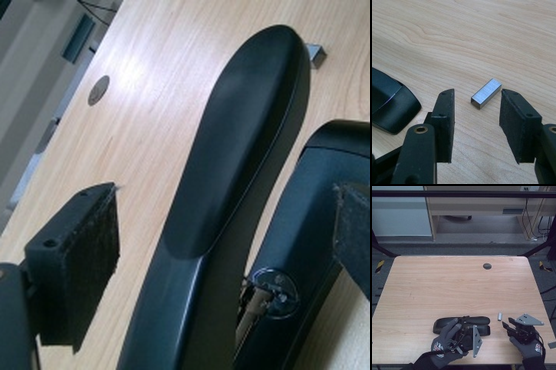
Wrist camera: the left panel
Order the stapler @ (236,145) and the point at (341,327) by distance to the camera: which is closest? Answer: The stapler @ (236,145)
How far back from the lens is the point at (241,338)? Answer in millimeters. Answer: 154 millimeters
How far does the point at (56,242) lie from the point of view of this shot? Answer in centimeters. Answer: 7.1 centimeters
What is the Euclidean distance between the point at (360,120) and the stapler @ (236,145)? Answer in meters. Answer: 0.121 meters
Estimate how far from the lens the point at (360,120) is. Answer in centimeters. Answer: 19.7 centimeters
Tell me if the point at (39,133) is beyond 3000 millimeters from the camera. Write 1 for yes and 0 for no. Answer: 0
